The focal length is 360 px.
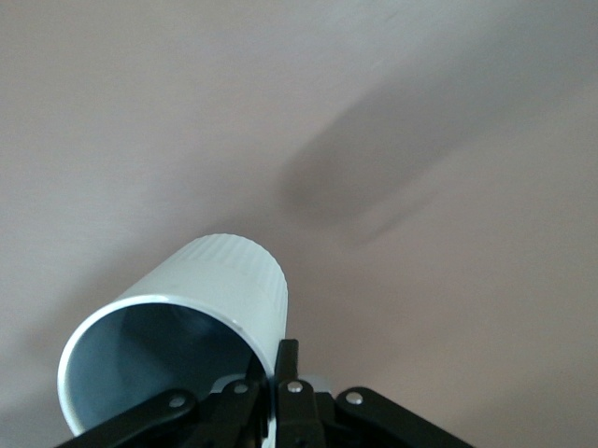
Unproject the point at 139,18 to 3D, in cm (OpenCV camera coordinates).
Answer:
(-13.0, -16.7, 28.8)

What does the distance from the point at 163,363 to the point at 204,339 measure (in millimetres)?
31

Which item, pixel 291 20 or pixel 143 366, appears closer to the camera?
pixel 143 366

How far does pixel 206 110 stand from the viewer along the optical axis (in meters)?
0.311

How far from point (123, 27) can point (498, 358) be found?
47.9cm

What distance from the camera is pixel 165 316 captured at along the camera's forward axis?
207 mm

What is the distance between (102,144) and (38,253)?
0.131 metres

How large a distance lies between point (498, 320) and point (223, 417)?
1.171ft

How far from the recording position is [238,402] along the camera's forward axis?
0.110 metres

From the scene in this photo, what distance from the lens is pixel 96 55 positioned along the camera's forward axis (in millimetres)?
298

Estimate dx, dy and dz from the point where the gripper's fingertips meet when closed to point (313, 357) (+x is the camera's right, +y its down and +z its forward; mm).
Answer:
(24, 84, 231)

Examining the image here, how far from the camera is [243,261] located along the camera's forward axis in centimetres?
17.4

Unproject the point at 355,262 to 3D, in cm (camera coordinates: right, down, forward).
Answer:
(5.3, 3.7, 35.7)

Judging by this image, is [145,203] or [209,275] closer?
[209,275]

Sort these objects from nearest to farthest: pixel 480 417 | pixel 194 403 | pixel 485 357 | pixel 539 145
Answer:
1. pixel 194 403
2. pixel 539 145
3. pixel 485 357
4. pixel 480 417

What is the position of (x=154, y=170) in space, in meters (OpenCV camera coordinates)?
(-0.134, -0.050, 0.328)

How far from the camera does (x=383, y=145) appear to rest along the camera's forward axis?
0.316 meters

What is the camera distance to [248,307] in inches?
5.54

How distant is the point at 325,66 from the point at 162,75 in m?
0.137

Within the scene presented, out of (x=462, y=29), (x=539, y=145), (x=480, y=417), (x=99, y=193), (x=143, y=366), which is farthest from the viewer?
(x=480, y=417)

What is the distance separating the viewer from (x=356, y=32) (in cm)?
28.6

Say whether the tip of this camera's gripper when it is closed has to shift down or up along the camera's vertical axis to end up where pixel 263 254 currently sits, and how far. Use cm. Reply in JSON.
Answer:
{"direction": "up", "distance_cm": 4.4}

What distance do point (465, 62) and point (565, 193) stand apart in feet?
0.503

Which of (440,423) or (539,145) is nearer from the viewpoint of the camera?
(539,145)

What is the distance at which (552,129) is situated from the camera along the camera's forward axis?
0.307 metres

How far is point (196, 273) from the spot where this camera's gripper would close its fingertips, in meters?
0.054

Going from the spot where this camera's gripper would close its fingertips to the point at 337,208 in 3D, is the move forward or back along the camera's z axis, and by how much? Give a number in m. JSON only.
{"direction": "forward", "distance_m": 0.174}
